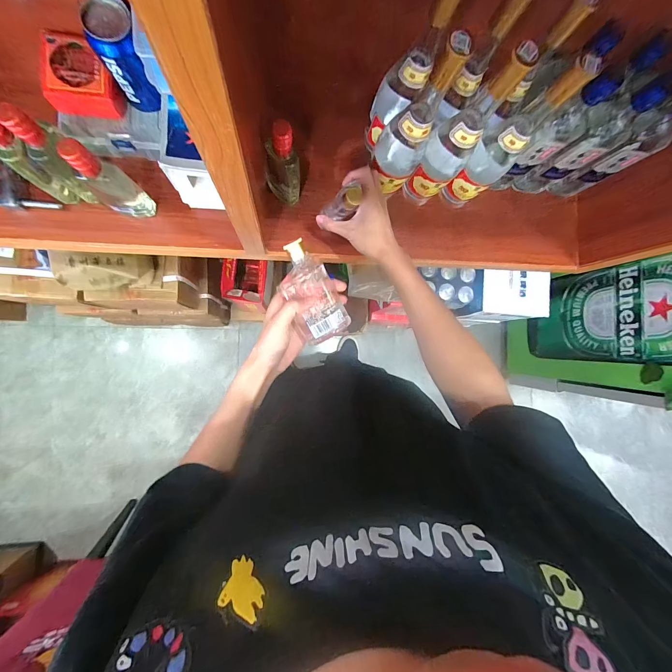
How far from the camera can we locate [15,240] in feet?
1.613

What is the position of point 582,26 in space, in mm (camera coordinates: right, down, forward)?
(323, -406, 415)

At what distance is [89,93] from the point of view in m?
0.429

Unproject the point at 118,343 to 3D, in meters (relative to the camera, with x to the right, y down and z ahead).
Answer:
(-1.031, 0.033, 1.497)

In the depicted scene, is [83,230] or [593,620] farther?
[83,230]

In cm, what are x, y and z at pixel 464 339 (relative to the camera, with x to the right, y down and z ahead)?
(17.6, 0.4, 43.3)

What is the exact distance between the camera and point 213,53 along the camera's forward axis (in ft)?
0.546

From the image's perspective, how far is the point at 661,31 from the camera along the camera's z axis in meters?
0.397

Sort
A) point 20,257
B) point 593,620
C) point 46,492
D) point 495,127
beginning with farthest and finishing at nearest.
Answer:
point 46,492, point 20,257, point 495,127, point 593,620

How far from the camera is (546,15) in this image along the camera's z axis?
36.9cm

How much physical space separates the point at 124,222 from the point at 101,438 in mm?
1324

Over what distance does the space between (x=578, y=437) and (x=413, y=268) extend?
2.004m

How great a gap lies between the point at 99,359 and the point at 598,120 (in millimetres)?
1848

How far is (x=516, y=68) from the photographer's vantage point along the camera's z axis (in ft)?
1.097

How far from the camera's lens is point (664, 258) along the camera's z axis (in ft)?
3.301

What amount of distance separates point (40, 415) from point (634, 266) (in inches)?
95.68

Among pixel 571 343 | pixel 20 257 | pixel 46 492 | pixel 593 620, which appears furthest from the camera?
pixel 46 492

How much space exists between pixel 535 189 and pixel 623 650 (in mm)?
694

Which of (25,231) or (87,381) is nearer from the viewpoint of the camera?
(25,231)

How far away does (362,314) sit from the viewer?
140.2cm

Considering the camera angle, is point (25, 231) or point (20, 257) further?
point (20, 257)

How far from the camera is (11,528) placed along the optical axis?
1.437 m

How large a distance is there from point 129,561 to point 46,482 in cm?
173.7
